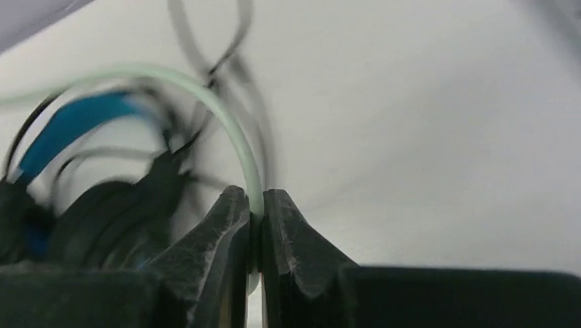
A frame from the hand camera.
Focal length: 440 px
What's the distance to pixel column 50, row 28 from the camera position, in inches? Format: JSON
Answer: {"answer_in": 19.8}
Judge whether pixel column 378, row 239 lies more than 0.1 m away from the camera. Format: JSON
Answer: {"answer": true}
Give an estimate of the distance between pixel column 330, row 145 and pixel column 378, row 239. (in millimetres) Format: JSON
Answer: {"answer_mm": 87}
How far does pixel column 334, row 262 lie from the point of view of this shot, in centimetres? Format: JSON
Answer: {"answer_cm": 8.5}
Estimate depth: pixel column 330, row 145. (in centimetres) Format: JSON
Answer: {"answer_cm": 37.6}
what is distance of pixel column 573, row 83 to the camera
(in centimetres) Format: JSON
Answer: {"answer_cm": 34.2}
